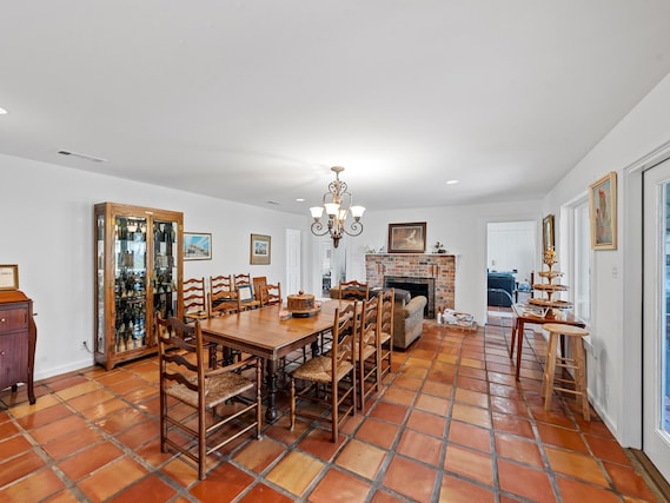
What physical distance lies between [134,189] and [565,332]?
491cm

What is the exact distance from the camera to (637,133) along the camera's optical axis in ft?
6.24

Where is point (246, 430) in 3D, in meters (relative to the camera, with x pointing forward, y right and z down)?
(2.05, -0.61, 1.24)

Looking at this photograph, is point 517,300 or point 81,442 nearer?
point 81,442

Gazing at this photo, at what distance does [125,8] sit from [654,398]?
3.44 m

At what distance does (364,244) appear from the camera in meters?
6.58

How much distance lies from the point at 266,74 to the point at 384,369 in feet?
10.0

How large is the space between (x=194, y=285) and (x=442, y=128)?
4054 mm

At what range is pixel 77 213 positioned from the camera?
3.25 meters

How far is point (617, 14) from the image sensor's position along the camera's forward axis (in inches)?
46.1

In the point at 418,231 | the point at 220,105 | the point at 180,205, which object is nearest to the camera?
the point at 220,105

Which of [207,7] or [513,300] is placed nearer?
[207,7]

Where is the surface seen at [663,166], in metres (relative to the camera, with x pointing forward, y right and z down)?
(1.78, 1.92, -0.50)

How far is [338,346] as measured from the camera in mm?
2195

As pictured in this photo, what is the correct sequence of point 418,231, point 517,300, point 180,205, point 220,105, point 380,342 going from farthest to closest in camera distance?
point 517,300 → point 418,231 → point 180,205 → point 380,342 → point 220,105

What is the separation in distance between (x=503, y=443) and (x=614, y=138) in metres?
2.36

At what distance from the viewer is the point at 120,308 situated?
3449mm

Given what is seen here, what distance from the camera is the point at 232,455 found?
6.44 feet

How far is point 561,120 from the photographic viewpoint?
2.11 m

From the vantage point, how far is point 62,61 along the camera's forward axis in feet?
4.67

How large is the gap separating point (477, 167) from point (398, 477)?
2.89 meters

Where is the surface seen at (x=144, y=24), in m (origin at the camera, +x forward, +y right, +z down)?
(1.19, -0.78, -0.92)
